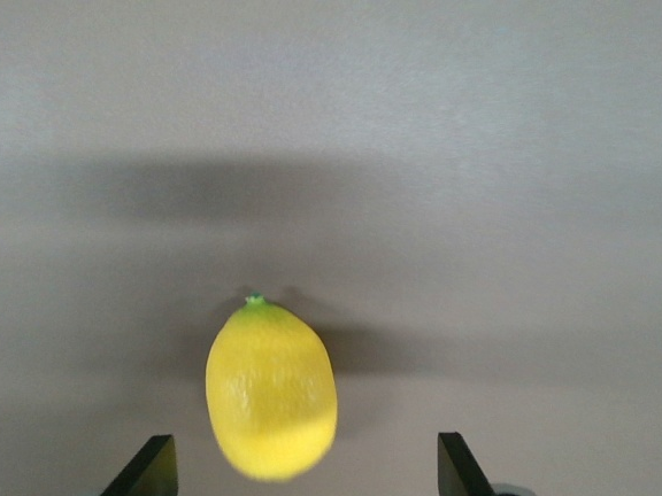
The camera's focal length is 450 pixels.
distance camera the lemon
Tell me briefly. Looking through the camera, the lemon is about 7.5 inches away.
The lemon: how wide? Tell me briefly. The lemon is roughly 2.3 inches across.
